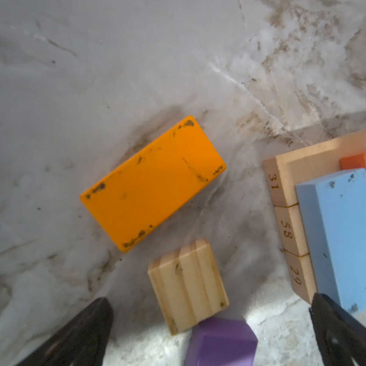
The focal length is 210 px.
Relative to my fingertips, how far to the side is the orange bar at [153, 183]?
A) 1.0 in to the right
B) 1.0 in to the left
B)

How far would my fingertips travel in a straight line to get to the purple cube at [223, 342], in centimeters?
1.6 cm

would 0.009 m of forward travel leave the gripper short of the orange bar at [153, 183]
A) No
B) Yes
B)

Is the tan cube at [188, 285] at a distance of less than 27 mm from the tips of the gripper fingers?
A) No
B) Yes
B)

